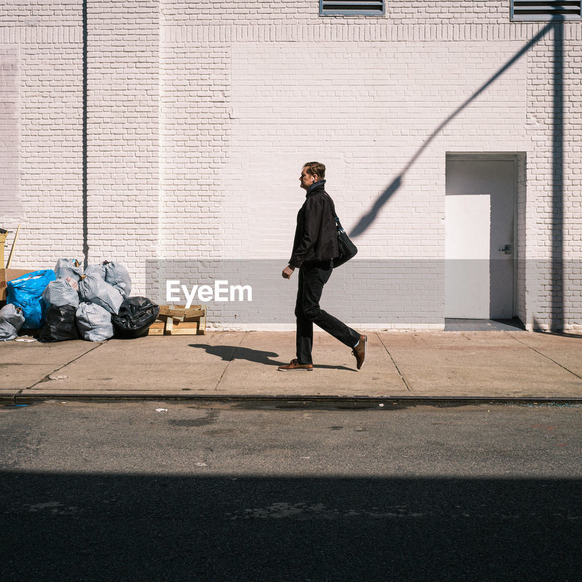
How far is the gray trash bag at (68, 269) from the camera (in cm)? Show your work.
Edges: (53, 269), (82, 269)
Real size ≈ 37.6 cm
Size in the image = 82 − 53 = 29 px
Focal length ≈ 770 px
Distance from the camera = focal length × real size ÷ size in the image = 770 × 37.6 ÷ 29 = 998.3 cm
